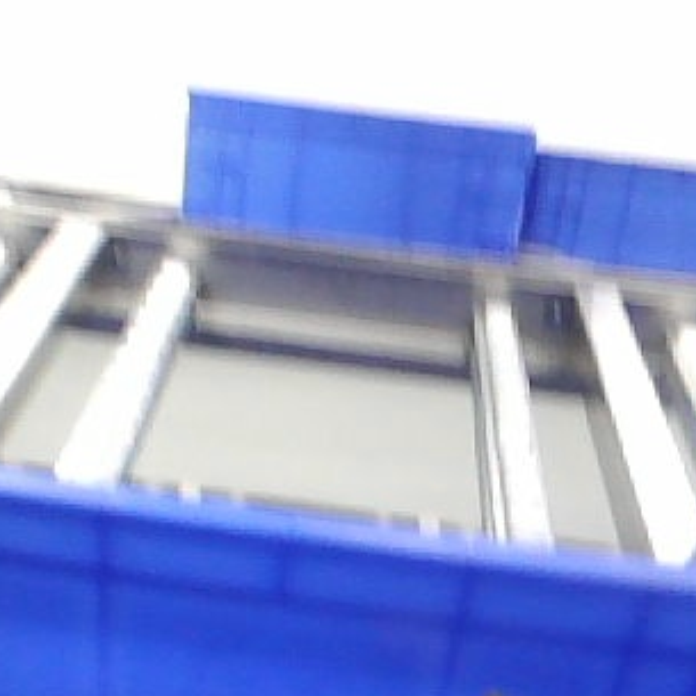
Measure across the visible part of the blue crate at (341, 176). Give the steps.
Actual size: about 42.7 cm
Edge pixels: (187, 157), (522, 196)
Apparent size = sqrt((522 - 187)^2 + (196 - 157)^2) = 337 px
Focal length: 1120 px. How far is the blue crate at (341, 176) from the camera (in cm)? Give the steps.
Distance = focal length * actual size / apparent size = 1120 * 42.7 / 337 = 141.9 cm
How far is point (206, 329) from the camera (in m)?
1.078
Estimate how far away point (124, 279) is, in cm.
110.2
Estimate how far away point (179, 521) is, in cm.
42.4
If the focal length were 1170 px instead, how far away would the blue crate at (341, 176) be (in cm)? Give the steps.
Distance = focal length * actual size / apparent size = 1170 * 42.7 / 337 = 148.2 cm
